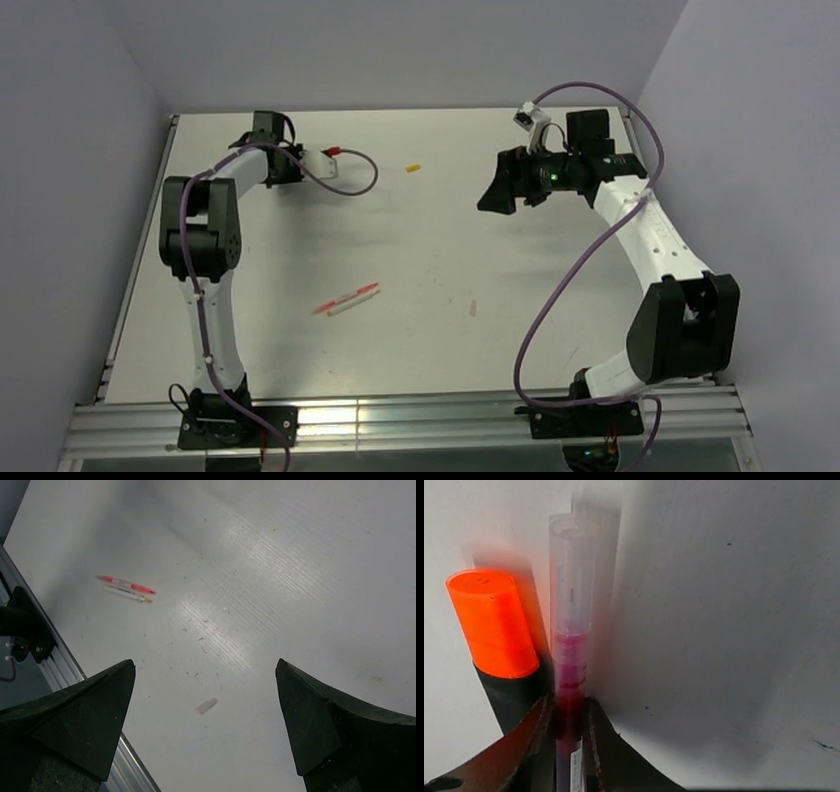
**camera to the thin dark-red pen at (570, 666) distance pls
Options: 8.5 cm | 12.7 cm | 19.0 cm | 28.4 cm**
12.7 cm

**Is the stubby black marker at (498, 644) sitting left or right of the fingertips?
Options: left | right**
left

